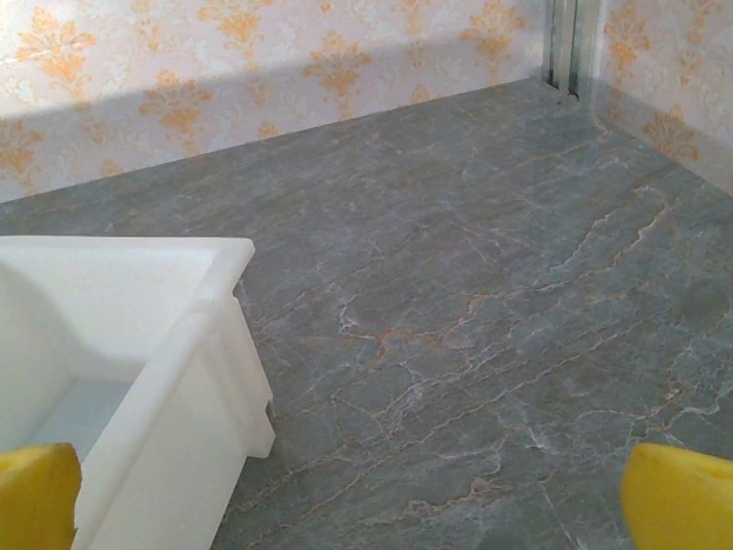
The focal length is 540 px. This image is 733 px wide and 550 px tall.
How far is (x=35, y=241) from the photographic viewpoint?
20.3 cm

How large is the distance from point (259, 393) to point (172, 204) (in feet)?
0.760

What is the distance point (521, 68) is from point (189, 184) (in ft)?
1.046

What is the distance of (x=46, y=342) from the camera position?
0.230 m

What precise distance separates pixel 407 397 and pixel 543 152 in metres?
0.224

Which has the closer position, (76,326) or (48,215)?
(76,326)

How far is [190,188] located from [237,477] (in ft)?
0.852

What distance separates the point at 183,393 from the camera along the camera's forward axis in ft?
0.505

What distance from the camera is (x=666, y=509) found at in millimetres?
84

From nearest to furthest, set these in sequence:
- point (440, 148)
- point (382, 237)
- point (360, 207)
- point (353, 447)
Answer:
point (353, 447)
point (382, 237)
point (360, 207)
point (440, 148)

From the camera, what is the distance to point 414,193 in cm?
34.8

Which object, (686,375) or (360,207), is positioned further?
(360,207)

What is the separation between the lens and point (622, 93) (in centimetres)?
45.5

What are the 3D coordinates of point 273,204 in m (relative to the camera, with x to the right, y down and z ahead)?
(-0.063, -0.048, 0.363)

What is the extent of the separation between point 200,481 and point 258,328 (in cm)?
10.4

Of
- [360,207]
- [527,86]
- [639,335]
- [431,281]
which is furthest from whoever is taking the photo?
[527,86]

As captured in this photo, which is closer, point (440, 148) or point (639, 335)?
point (639, 335)

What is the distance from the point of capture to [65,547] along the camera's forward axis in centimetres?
8.9

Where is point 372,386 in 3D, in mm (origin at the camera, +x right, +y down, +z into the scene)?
(2, 47, 229)

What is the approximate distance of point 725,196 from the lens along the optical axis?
0.988 ft

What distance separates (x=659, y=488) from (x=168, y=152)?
0.466 meters

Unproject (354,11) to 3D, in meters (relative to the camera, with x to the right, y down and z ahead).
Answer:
(-0.010, -0.219, 0.444)

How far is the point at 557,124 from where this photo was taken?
397 millimetres
